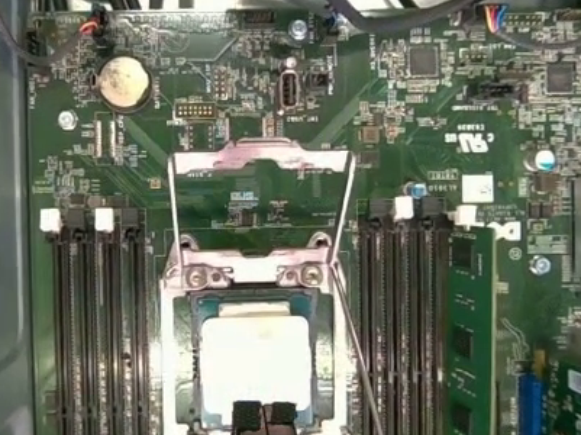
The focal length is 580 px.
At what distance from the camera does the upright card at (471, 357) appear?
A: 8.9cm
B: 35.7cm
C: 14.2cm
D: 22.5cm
D
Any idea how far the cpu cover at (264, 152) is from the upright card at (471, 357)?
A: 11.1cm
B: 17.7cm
A
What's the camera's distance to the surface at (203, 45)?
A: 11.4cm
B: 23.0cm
B
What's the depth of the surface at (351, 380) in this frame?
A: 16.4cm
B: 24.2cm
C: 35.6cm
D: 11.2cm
B
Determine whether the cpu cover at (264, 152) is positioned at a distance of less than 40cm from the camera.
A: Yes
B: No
A
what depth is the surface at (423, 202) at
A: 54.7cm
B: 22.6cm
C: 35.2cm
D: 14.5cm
B
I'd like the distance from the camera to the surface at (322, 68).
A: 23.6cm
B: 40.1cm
A
